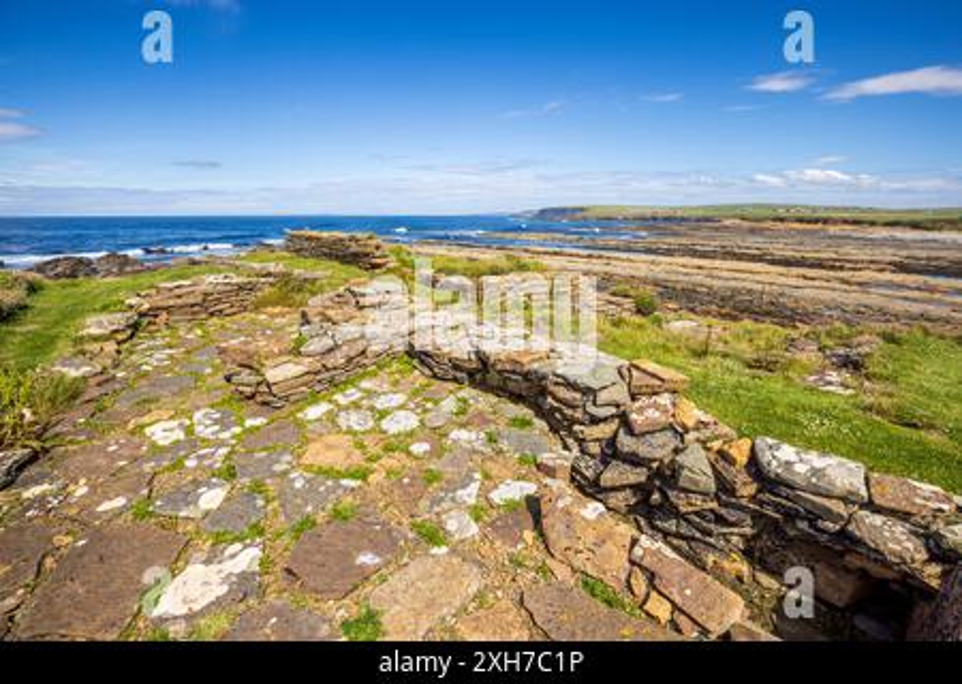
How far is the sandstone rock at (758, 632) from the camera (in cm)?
268.8
